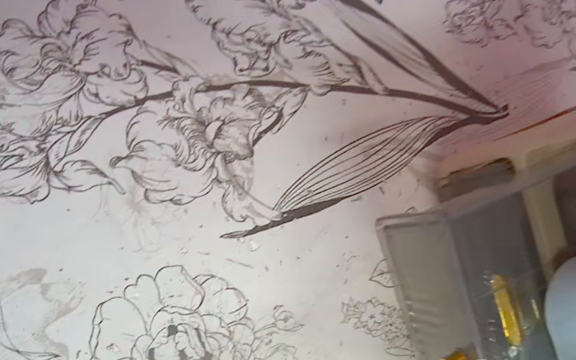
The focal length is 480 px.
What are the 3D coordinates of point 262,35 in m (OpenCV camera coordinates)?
(-0.018, -0.092, 0.353)

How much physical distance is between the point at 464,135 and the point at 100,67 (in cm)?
28.1

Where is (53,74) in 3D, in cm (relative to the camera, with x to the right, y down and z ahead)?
(-14.1, -5.7, 30.0)

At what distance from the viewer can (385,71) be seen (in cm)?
38.6

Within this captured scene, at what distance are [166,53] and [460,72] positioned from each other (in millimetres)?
238

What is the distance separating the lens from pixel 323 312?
337 millimetres

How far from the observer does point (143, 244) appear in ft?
0.99

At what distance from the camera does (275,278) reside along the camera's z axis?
329 millimetres

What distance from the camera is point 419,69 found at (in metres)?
0.40

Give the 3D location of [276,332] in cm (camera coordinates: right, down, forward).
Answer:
(-0.8, 10.1, 32.3)

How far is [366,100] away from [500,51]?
0.14 meters

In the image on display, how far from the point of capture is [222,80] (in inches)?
13.27

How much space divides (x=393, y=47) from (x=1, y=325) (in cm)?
32.6

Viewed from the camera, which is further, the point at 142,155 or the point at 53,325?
the point at 142,155

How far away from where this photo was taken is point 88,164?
29.8cm

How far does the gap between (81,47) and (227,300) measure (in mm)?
173

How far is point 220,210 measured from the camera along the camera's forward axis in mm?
323

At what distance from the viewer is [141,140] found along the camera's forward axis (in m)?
0.31

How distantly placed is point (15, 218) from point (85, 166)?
4.8 centimetres
